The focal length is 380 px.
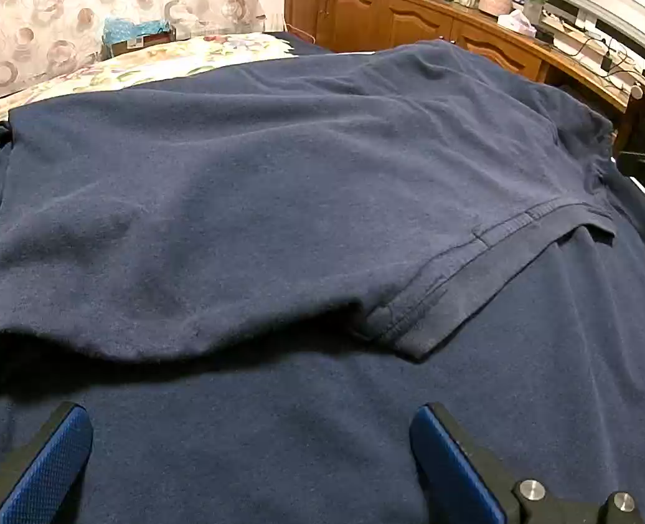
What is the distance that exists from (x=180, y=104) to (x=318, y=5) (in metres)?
1.966

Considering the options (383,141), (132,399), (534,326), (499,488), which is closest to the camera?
(499,488)

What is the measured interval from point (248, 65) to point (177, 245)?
0.172 metres

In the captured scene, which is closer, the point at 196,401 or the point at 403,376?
the point at 196,401

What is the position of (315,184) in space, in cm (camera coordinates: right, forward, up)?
(-0.2, 17.7, 3.6)

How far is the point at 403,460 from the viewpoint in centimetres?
10.7

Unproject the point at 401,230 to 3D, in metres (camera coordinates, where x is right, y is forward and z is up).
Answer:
(0.034, 0.164, 0.014)

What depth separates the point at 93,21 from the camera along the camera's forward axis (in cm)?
132.7

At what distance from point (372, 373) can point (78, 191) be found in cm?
14.1

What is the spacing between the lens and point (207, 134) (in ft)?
0.630

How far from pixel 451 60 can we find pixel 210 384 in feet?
1.065

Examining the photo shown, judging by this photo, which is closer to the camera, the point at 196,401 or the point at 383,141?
the point at 196,401

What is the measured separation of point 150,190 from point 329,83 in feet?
0.500

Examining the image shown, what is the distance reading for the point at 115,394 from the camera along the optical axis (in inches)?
3.95

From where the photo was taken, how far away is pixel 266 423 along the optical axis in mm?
106

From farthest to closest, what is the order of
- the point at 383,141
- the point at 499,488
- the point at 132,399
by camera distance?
the point at 383,141 > the point at 132,399 > the point at 499,488

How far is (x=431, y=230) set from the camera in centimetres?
16.7

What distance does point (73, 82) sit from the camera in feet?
2.918

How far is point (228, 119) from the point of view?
0.654 feet

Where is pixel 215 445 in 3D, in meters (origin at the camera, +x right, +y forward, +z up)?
(-0.029, 0.097, -0.052)

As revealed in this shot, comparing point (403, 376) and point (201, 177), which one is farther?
point (201, 177)

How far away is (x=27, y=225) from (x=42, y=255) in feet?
0.052

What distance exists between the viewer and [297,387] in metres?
0.116
